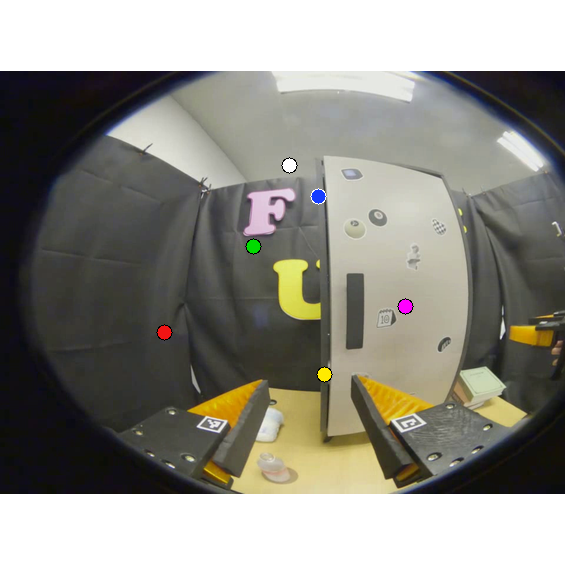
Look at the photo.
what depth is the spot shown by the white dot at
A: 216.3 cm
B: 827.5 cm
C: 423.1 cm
A
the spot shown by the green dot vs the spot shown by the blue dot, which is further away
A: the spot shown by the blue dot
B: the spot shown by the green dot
B
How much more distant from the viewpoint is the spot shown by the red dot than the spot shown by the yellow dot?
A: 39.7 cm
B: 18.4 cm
A
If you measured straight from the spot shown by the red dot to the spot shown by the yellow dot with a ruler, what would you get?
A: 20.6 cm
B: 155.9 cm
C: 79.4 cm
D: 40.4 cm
C
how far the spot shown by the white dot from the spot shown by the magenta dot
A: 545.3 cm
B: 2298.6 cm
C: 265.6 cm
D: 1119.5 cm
C
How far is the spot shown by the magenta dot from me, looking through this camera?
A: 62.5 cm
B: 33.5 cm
B
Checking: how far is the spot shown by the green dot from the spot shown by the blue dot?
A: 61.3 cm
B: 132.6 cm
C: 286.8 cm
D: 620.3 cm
A
